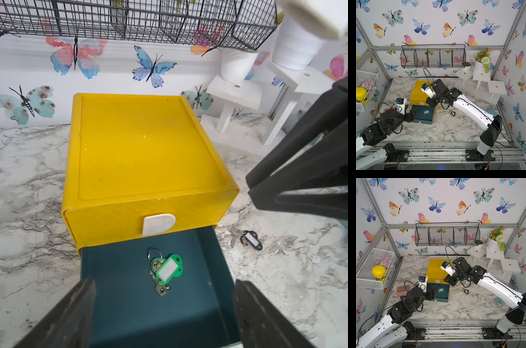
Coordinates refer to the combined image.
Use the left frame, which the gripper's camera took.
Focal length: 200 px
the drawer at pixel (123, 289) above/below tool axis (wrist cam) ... 16 cm down
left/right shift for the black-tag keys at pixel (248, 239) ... 19 cm to the right
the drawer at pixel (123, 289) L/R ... Left
